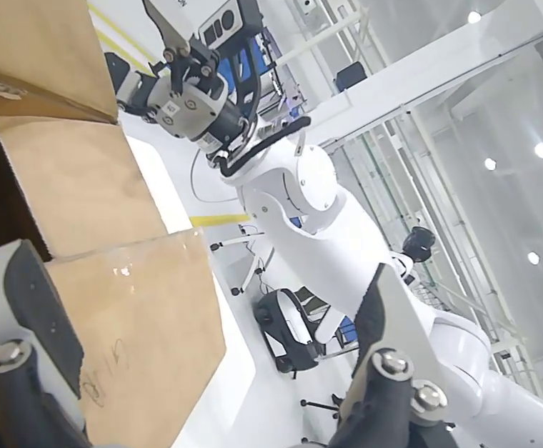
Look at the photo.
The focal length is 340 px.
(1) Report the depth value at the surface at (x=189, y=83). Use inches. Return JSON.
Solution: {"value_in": 11.6}
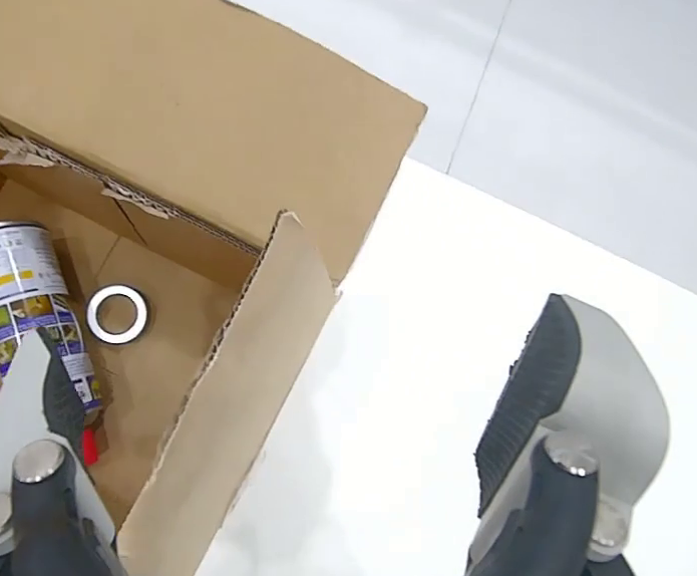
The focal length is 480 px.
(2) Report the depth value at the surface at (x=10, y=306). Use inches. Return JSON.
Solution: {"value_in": 13.1}
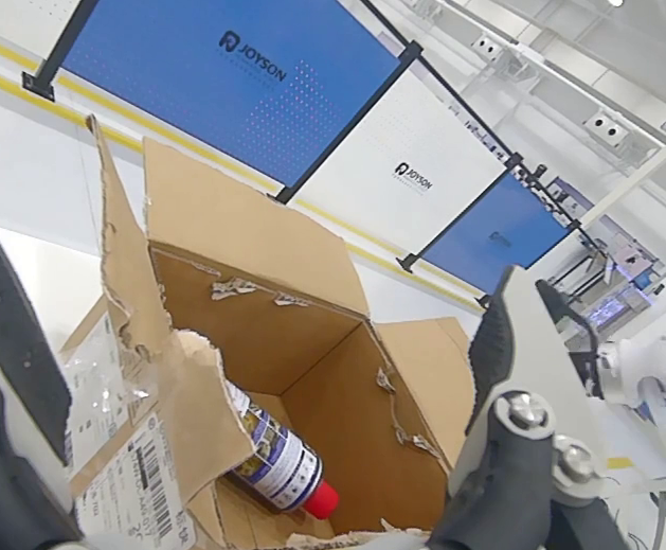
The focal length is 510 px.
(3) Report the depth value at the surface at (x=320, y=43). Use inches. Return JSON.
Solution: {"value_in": 92.1}
